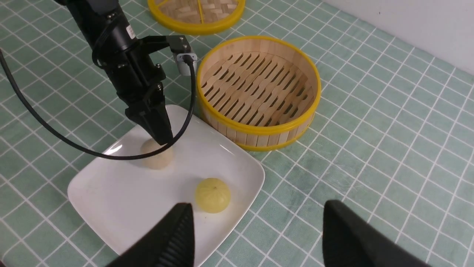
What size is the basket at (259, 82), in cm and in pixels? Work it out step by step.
Real size: about 22.7 cm
Edges: (206, 55), (309, 124)
Size in pixels = sqrt((309 - 206)^2 + (124 - 55)^2) = 124 px
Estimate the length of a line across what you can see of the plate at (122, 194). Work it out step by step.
Real size: about 24.4 cm
Edges: (112, 249), (217, 132)
Size in pixels = sqrt((217 - 112)^2 + (249 - 132)^2) = 157 px
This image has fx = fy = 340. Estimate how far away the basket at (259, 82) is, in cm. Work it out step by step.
Depth = focal length * real size / size in pixels = 340 * 22.7 / 124 = 62.2 cm
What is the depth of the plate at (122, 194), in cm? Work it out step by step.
Depth = focal length * real size / size in pixels = 340 * 24.4 / 157 = 52.8 cm
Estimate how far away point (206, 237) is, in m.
0.503
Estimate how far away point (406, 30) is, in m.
0.751
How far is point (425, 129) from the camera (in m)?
0.637
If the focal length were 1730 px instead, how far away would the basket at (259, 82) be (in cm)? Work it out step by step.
Depth = focal length * real size / size in pixels = 1730 * 22.7 / 124 = 316.7 cm
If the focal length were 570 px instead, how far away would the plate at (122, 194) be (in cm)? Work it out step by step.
Depth = focal length * real size / size in pixels = 570 * 24.4 / 157 = 88.6 cm
